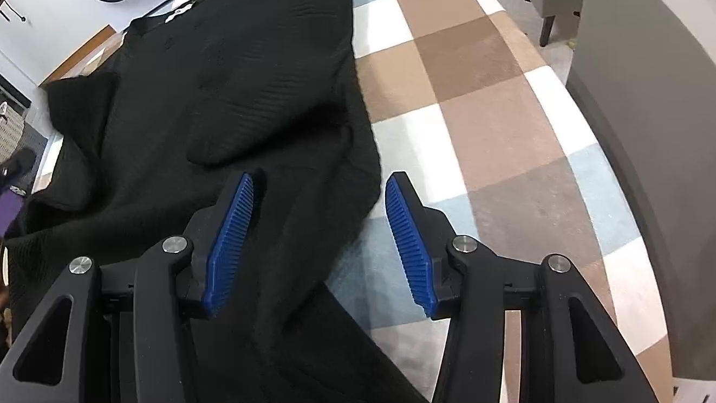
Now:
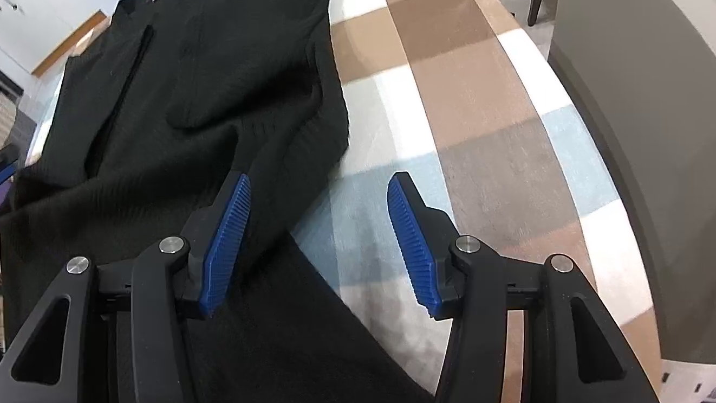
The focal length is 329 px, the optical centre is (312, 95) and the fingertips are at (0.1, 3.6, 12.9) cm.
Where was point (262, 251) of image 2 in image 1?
[298, 304]
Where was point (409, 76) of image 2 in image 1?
[439, 116]
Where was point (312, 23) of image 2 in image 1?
[338, 59]
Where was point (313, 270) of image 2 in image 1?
[345, 313]
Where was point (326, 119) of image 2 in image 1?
[357, 164]
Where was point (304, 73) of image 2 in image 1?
[333, 114]
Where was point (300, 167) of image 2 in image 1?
[332, 213]
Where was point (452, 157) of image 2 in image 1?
[482, 199]
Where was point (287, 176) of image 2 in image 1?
[318, 220]
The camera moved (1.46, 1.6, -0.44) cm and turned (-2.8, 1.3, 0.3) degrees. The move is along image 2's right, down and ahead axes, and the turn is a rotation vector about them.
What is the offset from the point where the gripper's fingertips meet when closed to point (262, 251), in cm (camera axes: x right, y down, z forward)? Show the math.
In image 1: (298, 304)
Lens distortion: too large to triangulate
Depth by eye ≈ 17.3 cm
Right of the camera ≈ -2.9 cm
Down from the camera ≈ 9.0 cm
Offset = (right, down, depth) - fingertips = (-2.9, 9.0, 17.3) - (0.1, 3.6, 12.9) = (-3.0, 5.4, 4.4) cm
Between the fingers? no
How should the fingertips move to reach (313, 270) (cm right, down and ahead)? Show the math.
In image 1: (345, 313)
Lens distortion: too large to triangulate
Depth by eye ≈ 16.2 cm
Right of the camera ≈ 0.1 cm
Down from the camera ≈ 9.6 cm
Offset = (right, down, depth) - fingertips = (0.1, 9.6, 16.2) - (0.1, 3.6, 12.9) = (0.0, 6.0, 3.3) cm
Between the fingers? no
